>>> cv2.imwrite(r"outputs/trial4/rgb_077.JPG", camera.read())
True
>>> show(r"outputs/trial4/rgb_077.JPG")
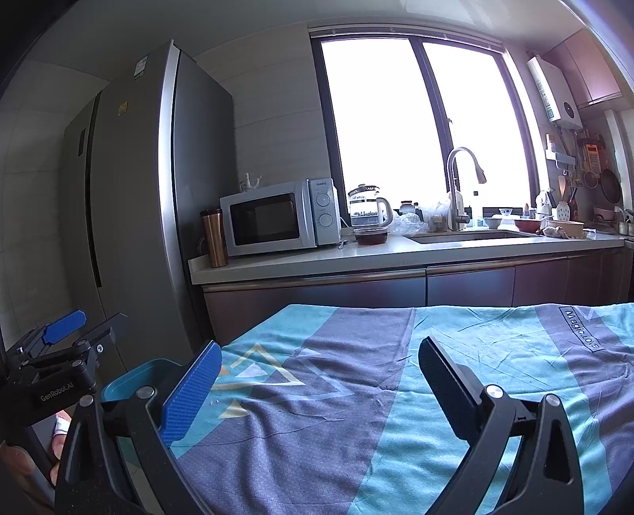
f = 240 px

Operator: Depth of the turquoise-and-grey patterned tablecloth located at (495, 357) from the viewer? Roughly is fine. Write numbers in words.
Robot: twenty-six centimetres
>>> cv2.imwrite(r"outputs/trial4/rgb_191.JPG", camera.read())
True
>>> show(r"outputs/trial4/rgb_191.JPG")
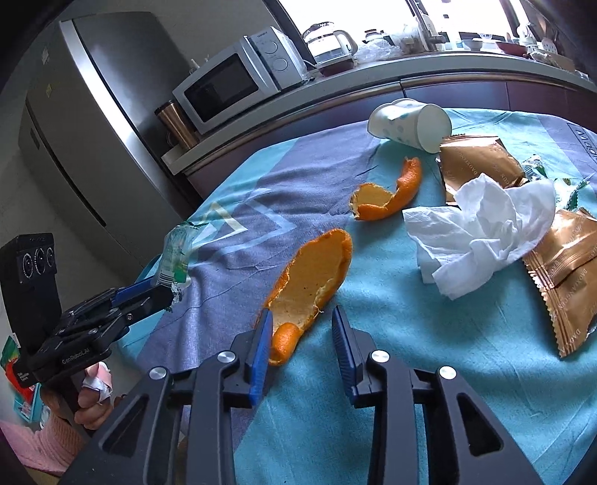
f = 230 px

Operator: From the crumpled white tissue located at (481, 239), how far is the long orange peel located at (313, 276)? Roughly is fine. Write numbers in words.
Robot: nine centimetres
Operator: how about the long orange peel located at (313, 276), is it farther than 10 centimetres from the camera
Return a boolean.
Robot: true
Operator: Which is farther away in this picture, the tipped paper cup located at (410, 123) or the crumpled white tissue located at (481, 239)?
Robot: the tipped paper cup
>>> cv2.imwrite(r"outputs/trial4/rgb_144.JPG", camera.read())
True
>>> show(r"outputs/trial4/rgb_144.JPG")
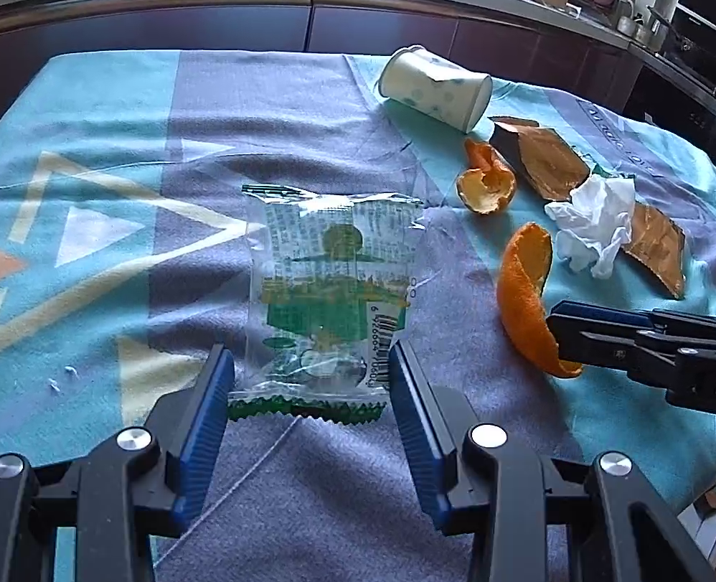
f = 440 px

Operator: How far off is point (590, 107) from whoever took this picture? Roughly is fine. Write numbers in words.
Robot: fifty-one centimetres
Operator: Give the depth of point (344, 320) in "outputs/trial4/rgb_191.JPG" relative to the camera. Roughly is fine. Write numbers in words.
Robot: ten centimetres
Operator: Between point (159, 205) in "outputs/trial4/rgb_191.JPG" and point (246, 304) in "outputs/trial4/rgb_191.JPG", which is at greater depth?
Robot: point (159, 205) in "outputs/trial4/rgb_191.JPG"
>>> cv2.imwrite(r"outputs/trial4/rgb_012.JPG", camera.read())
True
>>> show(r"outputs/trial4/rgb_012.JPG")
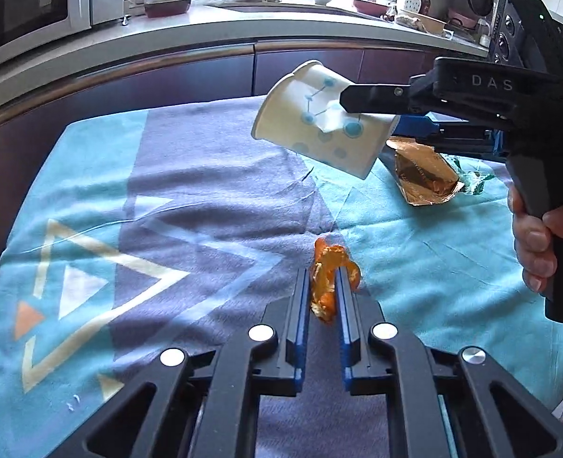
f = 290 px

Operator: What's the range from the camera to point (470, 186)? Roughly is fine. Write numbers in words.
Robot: twenty-six centimetres
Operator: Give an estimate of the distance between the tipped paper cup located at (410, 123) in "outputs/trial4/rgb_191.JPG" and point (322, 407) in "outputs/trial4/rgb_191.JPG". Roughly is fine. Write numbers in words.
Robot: twenty-four centimetres
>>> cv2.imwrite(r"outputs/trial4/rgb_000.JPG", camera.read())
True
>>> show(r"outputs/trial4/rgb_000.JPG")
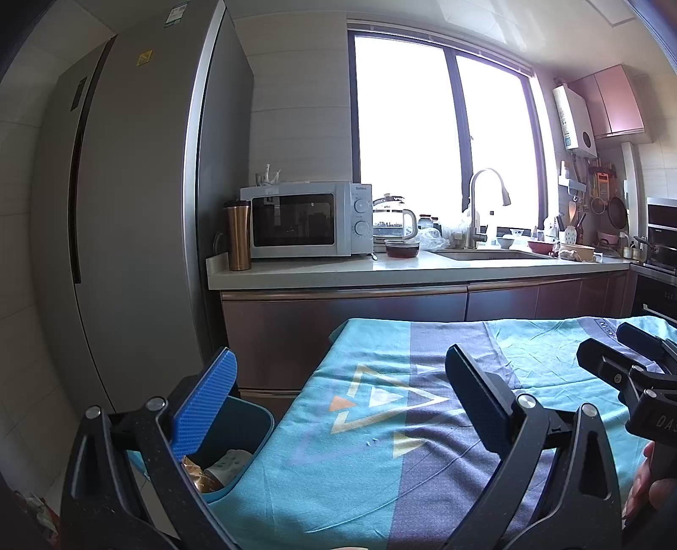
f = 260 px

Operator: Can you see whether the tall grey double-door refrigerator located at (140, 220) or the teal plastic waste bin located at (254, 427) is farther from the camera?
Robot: the tall grey double-door refrigerator
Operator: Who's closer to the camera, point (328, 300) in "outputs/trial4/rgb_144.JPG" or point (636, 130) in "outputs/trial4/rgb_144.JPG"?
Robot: point (328, 300) in "outputs/trial4/rgb_144.JPG"
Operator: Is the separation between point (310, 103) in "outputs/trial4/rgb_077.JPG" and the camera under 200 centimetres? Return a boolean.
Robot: true
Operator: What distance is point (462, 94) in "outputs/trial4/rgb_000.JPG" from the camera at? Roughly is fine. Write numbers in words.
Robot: one hundred twenty-four centimetres
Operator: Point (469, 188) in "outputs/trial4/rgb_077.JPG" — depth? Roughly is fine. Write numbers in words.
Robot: one hundred nine centimetres
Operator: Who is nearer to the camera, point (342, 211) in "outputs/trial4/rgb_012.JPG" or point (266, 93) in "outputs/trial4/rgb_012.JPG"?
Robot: point (342, 211) in "outputs/trial4/rgb_012.JPG"
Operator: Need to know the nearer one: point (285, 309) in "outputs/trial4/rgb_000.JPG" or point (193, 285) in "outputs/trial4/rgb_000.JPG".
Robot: point (193, 285) in "outputs/trial4/rgb_000.JPG"
